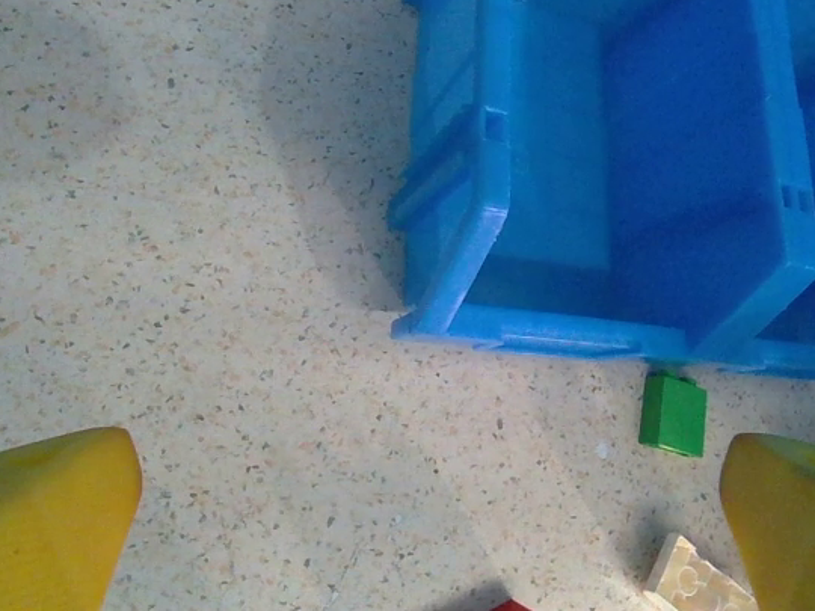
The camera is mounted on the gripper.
> Assuming x increases rightward, does the bright-blue plastic bin near <642, 56> have a smaller x-coordinate than the image's centre pixel?
No
> After the wrist spins the camera 360 degrees about its viewing axis, where does the bright-blue plastic bin near <642, 56> appear, right or left?
Right
> Which thirds line would the small green brick near <676, 403> have to cross the centre of the frame to reach: right or left?
Left
